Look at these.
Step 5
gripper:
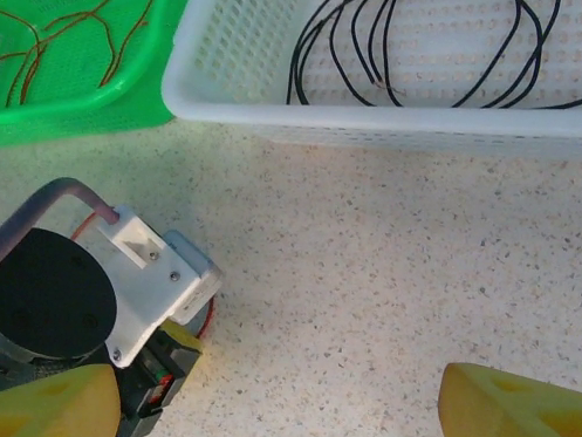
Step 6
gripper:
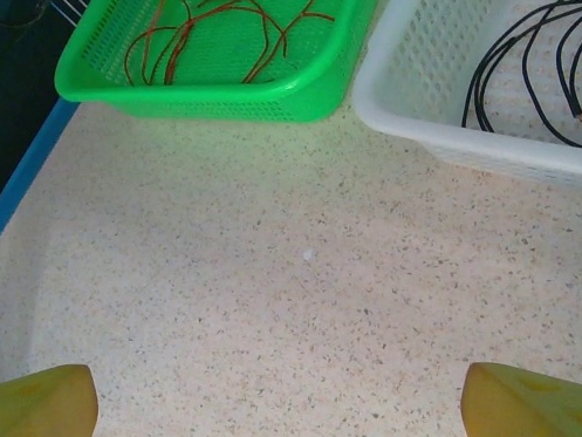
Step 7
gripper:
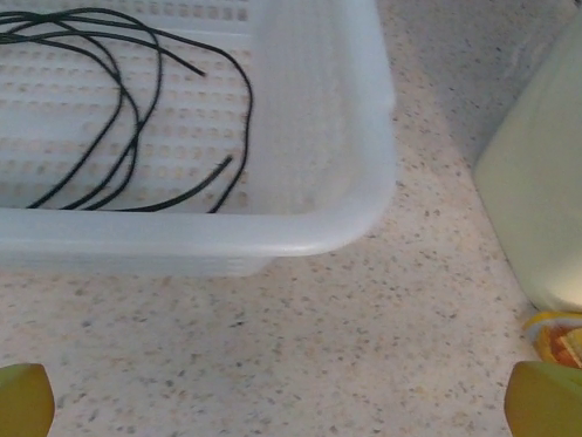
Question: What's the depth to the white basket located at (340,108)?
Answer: 186mm

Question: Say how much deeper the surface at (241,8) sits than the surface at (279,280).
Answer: 84mm

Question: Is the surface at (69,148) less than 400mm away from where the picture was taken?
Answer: Yep

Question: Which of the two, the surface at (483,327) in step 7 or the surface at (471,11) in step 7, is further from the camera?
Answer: The surface at (471,11) in step 7

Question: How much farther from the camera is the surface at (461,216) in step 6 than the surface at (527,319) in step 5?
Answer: 75mm

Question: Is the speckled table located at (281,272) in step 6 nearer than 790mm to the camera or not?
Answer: Yep

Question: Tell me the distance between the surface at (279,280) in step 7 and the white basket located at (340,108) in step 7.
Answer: 99mm

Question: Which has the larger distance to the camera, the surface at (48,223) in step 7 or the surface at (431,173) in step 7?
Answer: The surface at (431,173) in step 7

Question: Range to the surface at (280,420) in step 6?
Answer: 348mm

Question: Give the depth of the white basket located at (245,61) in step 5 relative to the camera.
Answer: 375mm

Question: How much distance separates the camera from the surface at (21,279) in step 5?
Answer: 160mm

